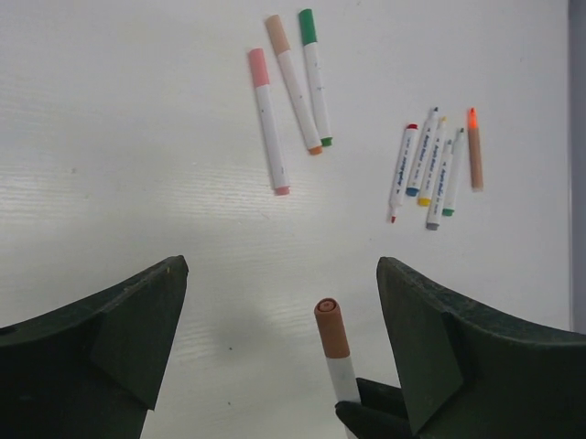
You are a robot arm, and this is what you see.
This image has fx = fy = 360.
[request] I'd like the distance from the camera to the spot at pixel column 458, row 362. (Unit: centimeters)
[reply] 7.9 centimeters.
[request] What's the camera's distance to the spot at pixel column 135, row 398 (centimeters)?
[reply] 10.3 centimeters.
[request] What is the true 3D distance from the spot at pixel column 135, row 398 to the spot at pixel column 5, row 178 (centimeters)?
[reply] 18.9 centimeters.
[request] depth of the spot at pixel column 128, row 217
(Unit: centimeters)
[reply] 25.1 centimeters.
